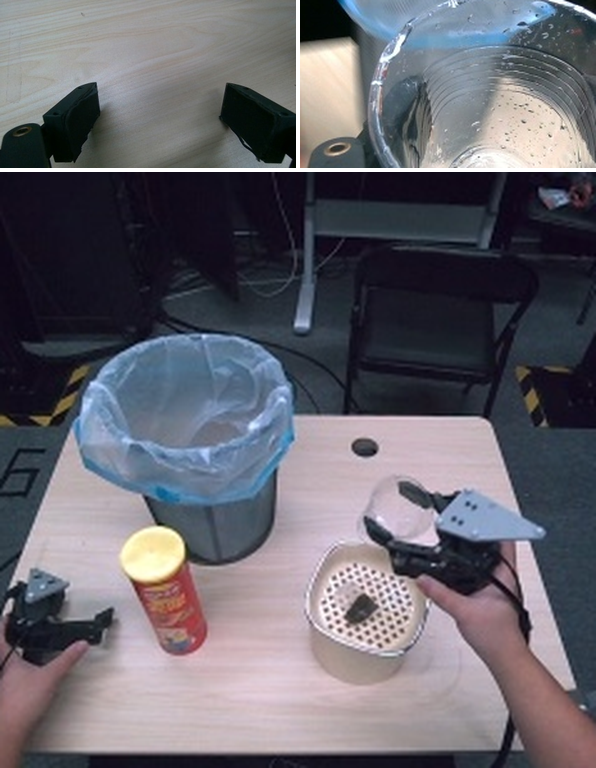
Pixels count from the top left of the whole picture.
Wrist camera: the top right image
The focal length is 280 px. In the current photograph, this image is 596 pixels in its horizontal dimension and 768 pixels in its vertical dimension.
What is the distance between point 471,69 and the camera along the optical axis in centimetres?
14.5

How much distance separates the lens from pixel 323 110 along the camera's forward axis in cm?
44.4

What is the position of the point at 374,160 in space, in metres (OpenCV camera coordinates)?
(-0.018, 0.020, 0.074)

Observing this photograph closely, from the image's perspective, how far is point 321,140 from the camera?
0.392m

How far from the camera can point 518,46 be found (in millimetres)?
134

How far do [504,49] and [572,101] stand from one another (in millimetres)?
42

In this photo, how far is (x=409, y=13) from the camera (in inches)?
10.07

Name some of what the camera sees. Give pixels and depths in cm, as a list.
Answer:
- cup [515,114]: 16.2 cm

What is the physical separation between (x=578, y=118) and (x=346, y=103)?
406 millimetres

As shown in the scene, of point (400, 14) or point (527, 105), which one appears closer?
point (527, 105)

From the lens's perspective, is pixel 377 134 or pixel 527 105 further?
pixel 527 105

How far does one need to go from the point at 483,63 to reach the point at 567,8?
0.171 ft

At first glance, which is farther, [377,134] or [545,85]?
[545,85]

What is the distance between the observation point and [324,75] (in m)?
0.526

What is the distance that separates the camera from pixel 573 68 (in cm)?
12.0

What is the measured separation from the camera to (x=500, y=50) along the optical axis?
0.138m

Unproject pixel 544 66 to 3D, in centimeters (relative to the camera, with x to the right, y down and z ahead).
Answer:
(4.8, -0.9, 13.5)

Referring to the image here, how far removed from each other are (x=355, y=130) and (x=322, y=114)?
0.063 meters
